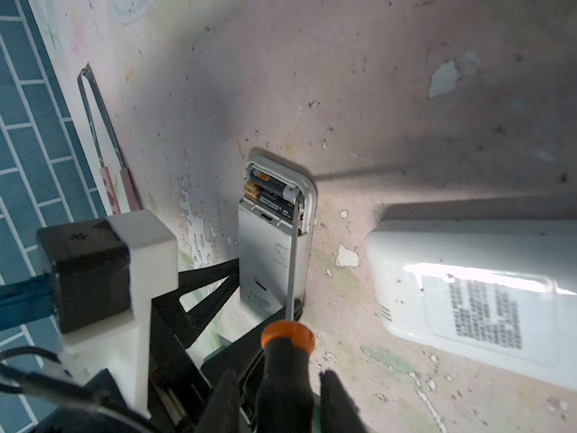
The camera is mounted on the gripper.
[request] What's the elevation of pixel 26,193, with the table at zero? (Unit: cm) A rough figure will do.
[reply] 9 centimeters.
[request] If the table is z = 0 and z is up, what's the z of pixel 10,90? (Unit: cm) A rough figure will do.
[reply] 6 centimeters.
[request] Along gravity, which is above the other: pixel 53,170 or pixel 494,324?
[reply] Pixel 53,170.
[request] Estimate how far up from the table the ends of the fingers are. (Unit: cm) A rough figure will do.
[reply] 9 centimeters.
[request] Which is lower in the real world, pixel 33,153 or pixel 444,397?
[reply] Pixel 444,397.
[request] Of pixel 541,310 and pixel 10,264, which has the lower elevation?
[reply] Pixel 541,310.
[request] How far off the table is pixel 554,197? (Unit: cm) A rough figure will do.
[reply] 0 centimeters.
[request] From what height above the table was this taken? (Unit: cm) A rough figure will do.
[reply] 13 centimeters.
